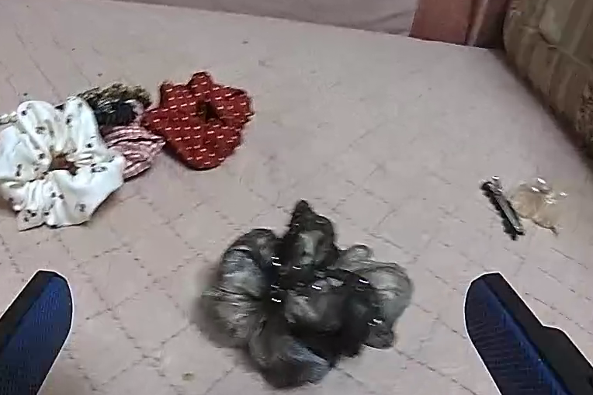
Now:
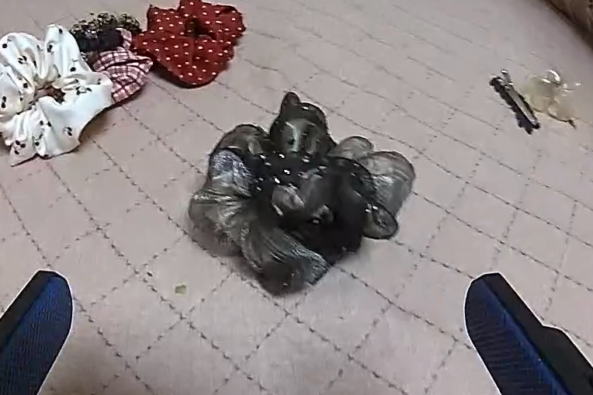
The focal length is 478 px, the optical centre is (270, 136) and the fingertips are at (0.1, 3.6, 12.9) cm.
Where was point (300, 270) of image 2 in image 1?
[304, 372]
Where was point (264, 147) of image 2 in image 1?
[276, 252]
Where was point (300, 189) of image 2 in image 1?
[311, 301]
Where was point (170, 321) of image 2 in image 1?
out of view
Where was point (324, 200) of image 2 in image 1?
[334, 315]
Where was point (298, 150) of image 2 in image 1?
[310, 263]
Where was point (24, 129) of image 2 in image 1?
[35, 198]
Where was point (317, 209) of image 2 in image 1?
[328, 323]
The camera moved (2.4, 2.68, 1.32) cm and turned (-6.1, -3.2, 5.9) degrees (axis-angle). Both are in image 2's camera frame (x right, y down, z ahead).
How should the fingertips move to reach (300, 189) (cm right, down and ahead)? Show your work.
In image 1: (311, 301)
Lens distortion: too large to triangulate
Depth: about 19.2 cm
Right of the camera = (x - centre x) * depth / focal length = (300 - 270) * 19.2 / 478 = 1.2 cm
Down from the camera = (y - centre y) * depth / focal length = (189 - 136) * 19.2 / 478 = 2.1 cm
From the fingertips = (right, down, depth) - fingertips = (1.2, 2.1, 19.2) - (0.1, 3.6, 12.9) = (1.1, -1.5, 6.3) cm
Between the fingers? no
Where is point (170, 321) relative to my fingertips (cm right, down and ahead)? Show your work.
In image 1: out of view, so can't triangulate
Depth: about 19.3 cm
Right of the camera: about -4.3 cm
Down from the camera: about 8.0 cm
From the fingertips = (right, down, depth) - fingertips = (-4.3, 8.0, 19.3) - (0.1, 3.6, 12.9) = (-4.4, 4.4, 6.4) cm
Between the fingers? no
